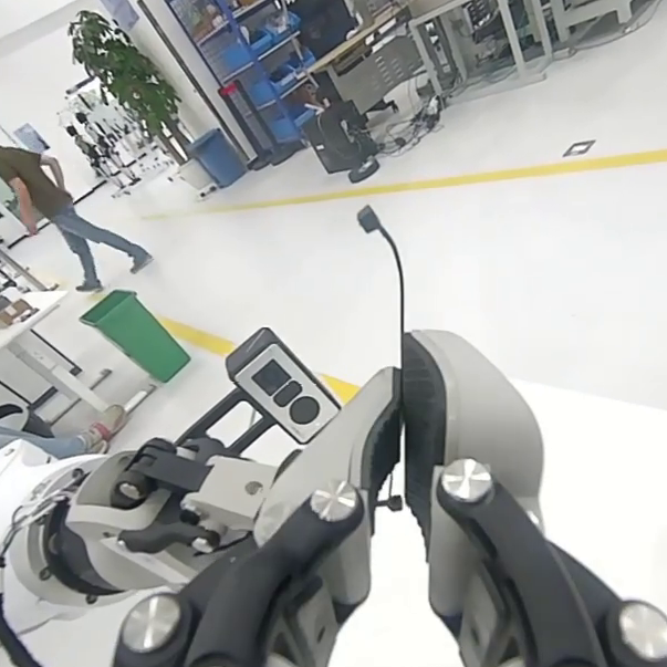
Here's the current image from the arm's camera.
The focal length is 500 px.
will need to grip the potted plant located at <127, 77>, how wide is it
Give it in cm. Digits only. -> 51.7
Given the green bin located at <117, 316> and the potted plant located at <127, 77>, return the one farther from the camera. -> potted plant
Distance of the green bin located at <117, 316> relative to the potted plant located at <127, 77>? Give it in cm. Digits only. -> 343.6
